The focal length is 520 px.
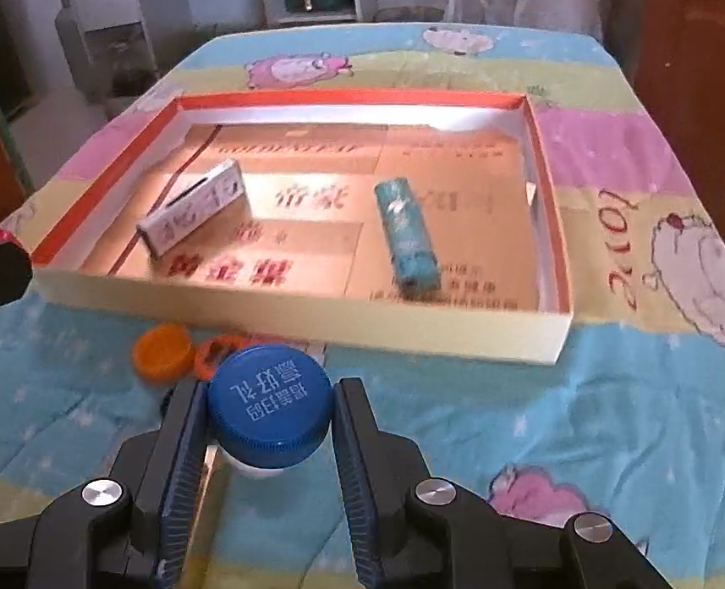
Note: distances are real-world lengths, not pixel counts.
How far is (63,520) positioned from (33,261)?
264mm

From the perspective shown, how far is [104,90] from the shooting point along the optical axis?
1.935 meters

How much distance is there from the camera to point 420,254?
0.275 m

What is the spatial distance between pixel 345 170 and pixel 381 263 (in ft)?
0.311

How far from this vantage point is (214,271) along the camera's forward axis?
0.296m

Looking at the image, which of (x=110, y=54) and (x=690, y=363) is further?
(x=110, y=54)

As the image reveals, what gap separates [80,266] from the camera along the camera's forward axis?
30.6cm

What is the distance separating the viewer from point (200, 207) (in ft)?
1.038

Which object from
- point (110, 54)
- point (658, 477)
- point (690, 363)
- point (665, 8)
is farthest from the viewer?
point (110, 54)

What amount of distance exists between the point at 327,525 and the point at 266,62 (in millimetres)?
520

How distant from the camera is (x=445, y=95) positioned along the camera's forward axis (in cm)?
38.0

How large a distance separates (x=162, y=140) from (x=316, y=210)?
6.75 inches

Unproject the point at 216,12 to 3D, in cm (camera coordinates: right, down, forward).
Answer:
(-56.3, -114.9, 184.3)

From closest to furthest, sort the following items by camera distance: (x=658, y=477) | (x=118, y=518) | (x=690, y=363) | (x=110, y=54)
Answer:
(x=118, y=518) → (x=658, y=477) → (x=690, y=363) → (x=110, y=54)

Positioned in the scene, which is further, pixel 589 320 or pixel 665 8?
pixel 665 8

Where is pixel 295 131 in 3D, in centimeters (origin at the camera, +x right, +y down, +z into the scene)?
(-5.2, -13.2, 40.8)

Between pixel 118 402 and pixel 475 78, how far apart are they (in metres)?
0.427

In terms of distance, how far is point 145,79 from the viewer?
190.0 centimetres

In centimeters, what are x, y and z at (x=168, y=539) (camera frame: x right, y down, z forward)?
(-2.7, 3.7, 6.8)

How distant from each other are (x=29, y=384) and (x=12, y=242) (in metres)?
0.149

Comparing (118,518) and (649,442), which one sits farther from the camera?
(649,442)

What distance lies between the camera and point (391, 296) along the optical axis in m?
0.274

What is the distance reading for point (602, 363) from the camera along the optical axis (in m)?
0.234
